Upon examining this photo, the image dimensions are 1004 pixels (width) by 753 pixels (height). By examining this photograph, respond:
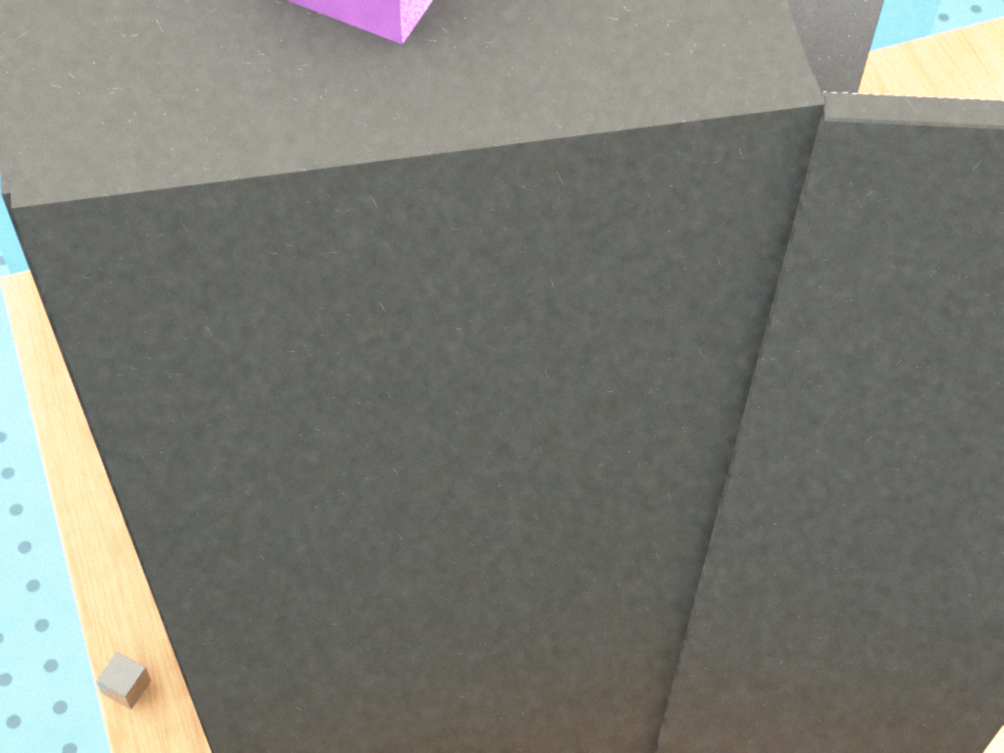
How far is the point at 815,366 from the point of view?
0.782 meters

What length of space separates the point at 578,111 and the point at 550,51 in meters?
0.031

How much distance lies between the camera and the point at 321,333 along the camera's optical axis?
2.336 ft

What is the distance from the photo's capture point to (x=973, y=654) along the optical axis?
1.048 meters

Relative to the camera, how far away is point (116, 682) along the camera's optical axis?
1241mm

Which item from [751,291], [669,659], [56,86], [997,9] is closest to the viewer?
[56,86]

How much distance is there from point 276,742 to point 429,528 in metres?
0.284

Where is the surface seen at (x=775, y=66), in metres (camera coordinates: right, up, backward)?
(0.102, 0.116, -0.651)

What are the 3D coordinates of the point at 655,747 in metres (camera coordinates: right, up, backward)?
(0.108, -0.262, -1.231)

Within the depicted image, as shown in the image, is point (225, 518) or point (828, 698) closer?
point (225, 518)

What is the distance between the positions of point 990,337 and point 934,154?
0.434 ft

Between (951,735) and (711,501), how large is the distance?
36.4 centimetres

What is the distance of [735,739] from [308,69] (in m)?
0.693

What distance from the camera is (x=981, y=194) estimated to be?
2.202 feet

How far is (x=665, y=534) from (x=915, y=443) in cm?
15.7

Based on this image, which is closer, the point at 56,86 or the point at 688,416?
the point at 56,86

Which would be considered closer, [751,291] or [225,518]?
[751,291]

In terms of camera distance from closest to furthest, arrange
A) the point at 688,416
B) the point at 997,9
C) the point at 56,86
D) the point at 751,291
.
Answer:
1. the point at 56,86
2. the point at 751,291
3. the point at 688,416
4. the point at 997,9

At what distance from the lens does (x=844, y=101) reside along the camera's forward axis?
0.643m

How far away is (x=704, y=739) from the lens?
1194 millimetres

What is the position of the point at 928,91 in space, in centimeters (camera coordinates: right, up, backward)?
(38.4, 25.7, -157.4)

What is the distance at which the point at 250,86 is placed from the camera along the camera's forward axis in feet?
2.107

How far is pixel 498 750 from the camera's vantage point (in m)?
1.179
